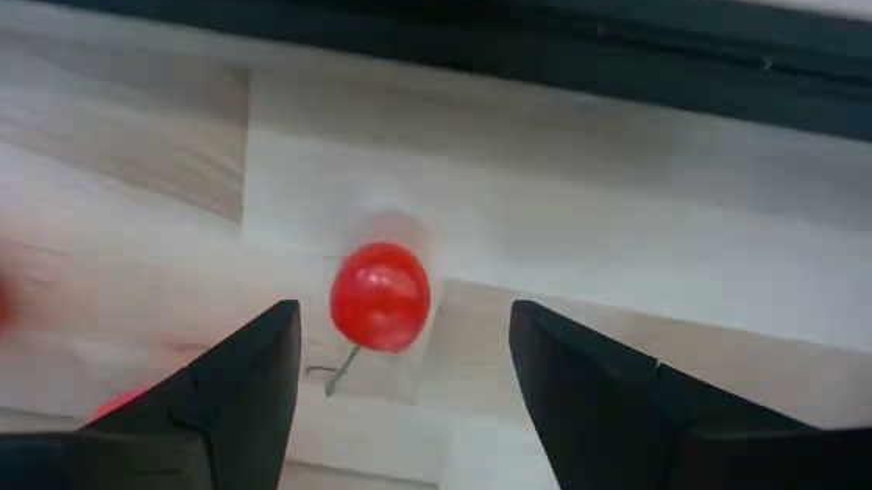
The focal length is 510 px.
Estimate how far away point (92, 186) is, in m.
0.136
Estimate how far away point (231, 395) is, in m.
0.065
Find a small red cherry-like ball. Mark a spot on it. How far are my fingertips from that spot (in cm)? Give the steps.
Where the fingertips would meet: pixel (419, 321), depth ≈ 10.9 cm
Small red cherry-like ball: pixel (379, 295), depth ≈ 11.7 cm
Forward = object depth - fingertip depth = 11.7 - 10.9 = 0.8 cm
Right of the fingertips ≈ -0.8 cm
Down from the fingertips ≈ -0.5 cm
Distance = √(forward² + right² + down²) = √(0.8² + (-0.8)² + (-0.5)²) = 1.2 cm
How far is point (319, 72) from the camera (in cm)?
11.7
